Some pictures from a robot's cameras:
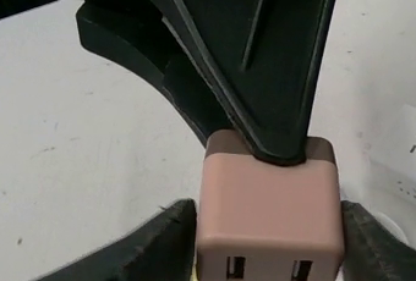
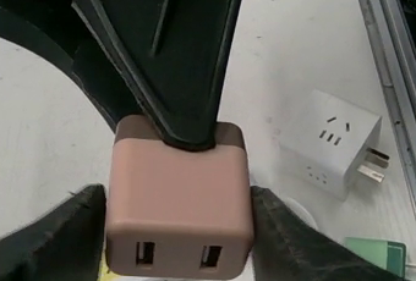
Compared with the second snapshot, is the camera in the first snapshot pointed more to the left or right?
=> Left
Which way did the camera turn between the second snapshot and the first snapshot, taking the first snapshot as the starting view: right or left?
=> Right
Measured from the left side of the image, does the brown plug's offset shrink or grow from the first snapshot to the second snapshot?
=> Shrink
